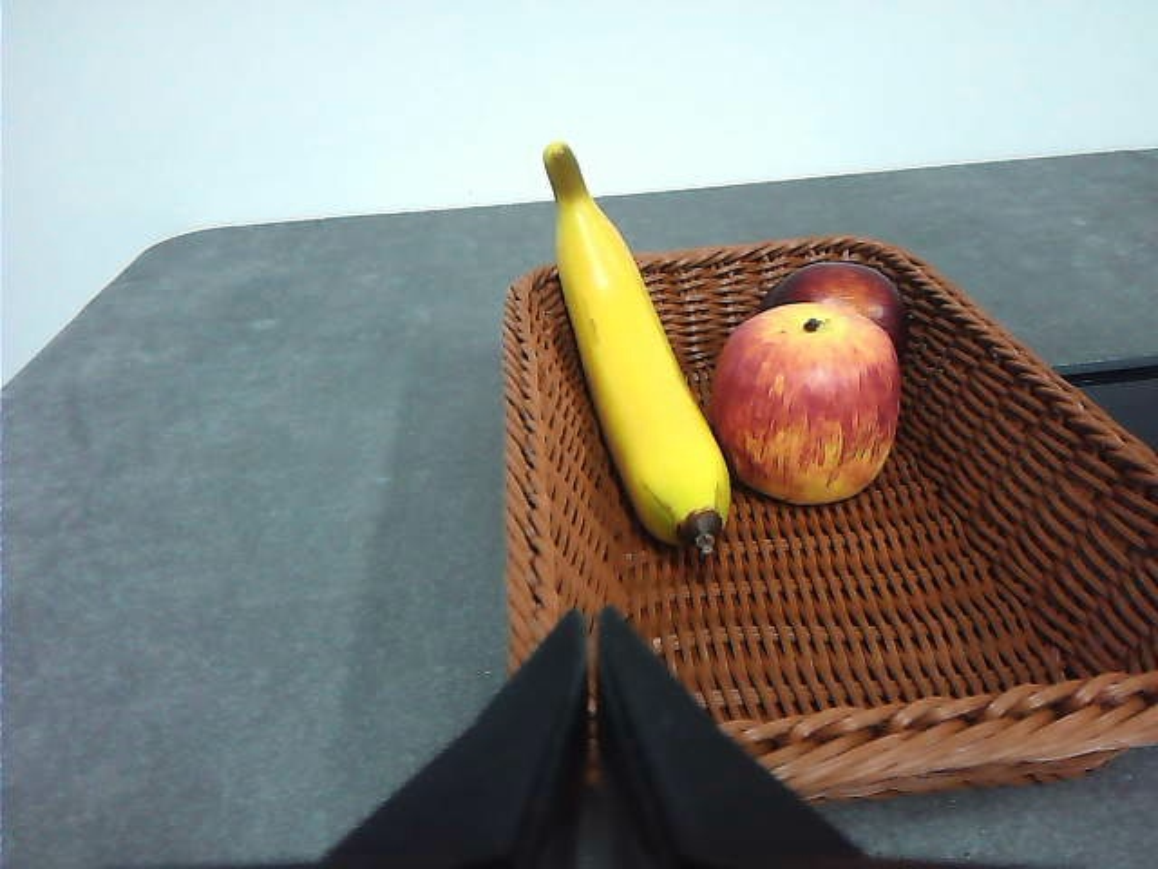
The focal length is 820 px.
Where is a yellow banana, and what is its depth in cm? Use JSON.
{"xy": [632, 373], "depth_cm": 32.3}
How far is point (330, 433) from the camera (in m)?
0.407
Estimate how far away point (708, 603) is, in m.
0.283
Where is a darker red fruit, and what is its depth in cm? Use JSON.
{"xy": [836, 283], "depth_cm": 34.5}
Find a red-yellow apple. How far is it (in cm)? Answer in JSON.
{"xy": [807, 402], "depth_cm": 28.9}
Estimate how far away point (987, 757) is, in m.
0.176
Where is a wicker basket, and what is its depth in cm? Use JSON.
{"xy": [941, 726], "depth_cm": 18.0}
